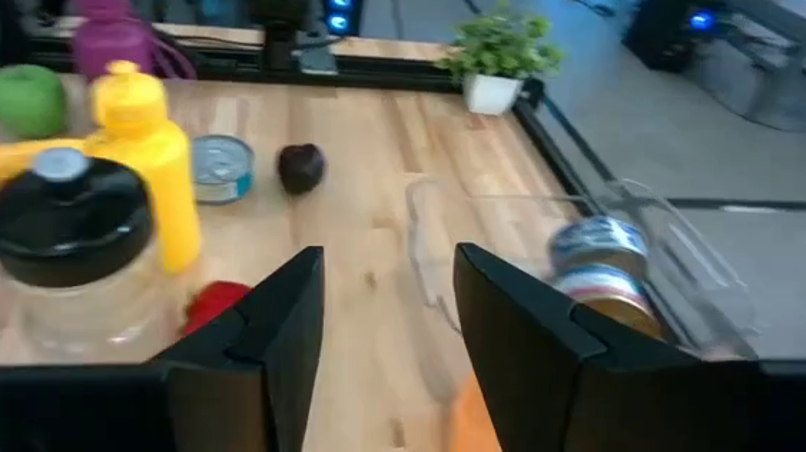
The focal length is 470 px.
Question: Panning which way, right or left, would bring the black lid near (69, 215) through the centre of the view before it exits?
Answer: left

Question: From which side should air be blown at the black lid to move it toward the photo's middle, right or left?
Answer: left

